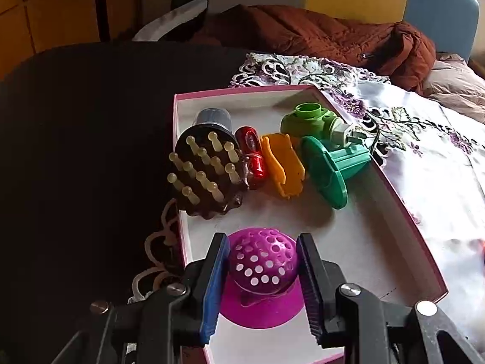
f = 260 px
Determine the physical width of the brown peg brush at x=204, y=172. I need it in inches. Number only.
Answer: 2.3
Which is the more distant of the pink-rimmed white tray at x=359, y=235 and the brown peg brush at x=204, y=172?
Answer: pink-rimmed white tray
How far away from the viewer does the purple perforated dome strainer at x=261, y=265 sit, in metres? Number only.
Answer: 0.093
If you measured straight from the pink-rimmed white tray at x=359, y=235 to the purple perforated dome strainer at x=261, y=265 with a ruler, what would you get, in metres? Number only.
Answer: 0.157
